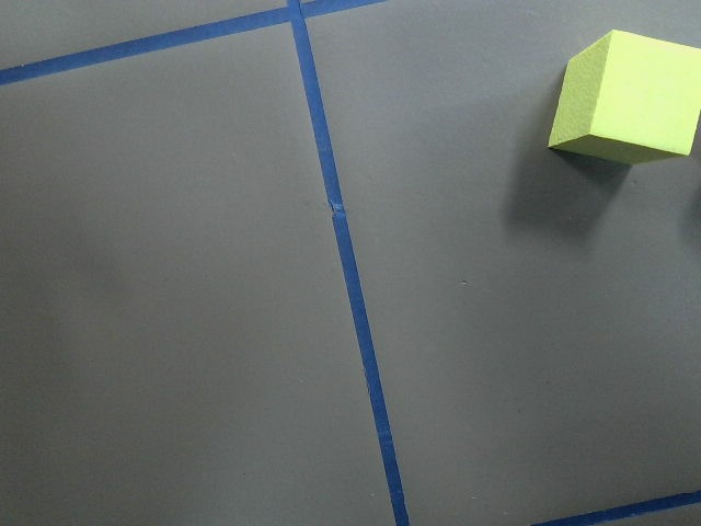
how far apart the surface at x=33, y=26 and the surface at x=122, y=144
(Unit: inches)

3.8 inches

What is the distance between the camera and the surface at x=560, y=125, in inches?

13.2 inches

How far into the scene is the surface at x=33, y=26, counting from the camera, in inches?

13.4 inches

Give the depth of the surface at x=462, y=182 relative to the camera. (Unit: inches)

13.8 inches

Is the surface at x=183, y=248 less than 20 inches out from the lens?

yes

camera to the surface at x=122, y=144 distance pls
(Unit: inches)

13.7 inches

